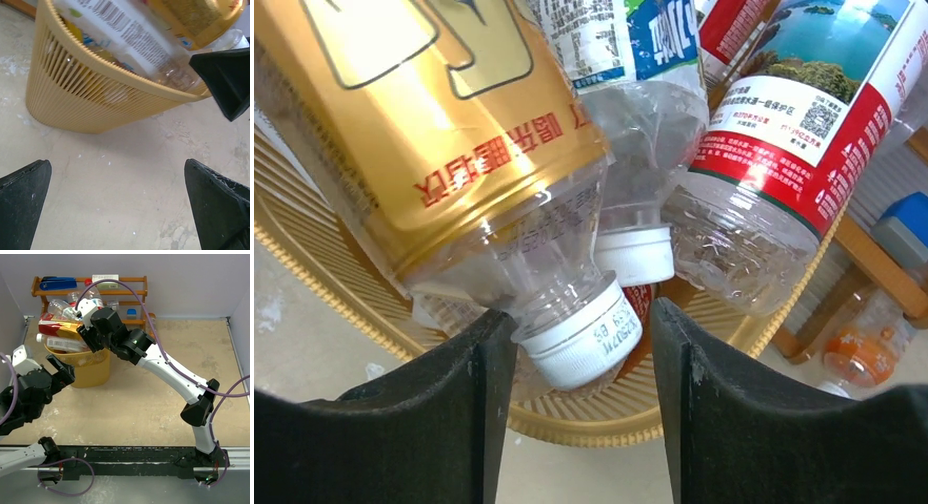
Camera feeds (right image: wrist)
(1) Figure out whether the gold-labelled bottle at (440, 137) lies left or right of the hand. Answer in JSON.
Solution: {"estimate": "left"}
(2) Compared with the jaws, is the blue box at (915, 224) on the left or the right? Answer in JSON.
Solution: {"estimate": "right"}
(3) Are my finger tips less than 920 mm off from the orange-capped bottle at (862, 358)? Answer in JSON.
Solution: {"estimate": true}
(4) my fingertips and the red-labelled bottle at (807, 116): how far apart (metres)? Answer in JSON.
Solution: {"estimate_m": 0.102}
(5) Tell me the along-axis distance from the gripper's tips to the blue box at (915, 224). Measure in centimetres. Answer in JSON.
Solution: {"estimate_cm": 15.7}
